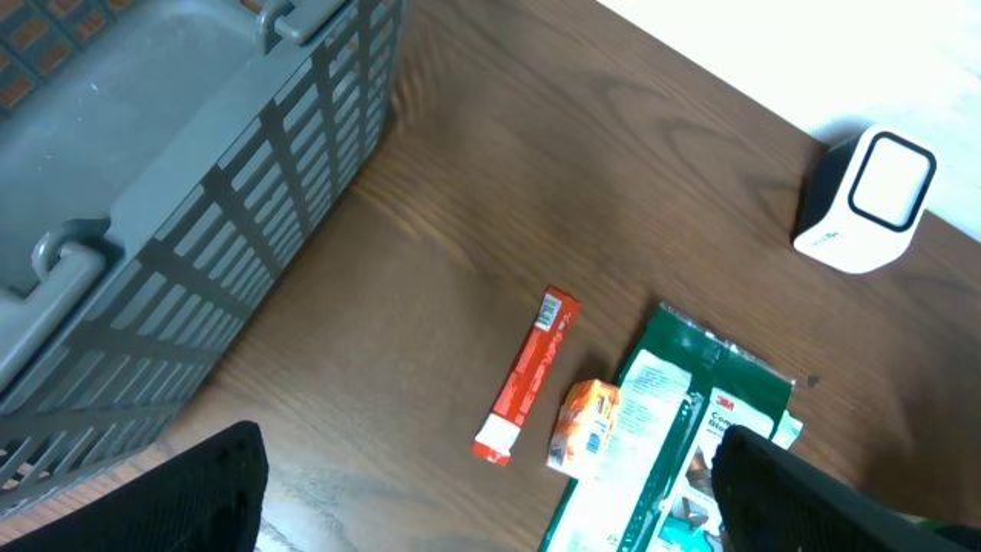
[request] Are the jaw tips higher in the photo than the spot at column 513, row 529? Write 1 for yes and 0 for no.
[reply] 1
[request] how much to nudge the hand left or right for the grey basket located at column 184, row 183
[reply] Left: 12.0 centimeters
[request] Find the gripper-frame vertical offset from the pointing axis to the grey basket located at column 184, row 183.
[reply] Up: 2.0 centimeters
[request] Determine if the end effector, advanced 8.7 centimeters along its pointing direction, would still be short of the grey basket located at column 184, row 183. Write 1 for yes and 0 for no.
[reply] 1
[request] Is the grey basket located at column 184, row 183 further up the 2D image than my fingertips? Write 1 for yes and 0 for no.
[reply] 1
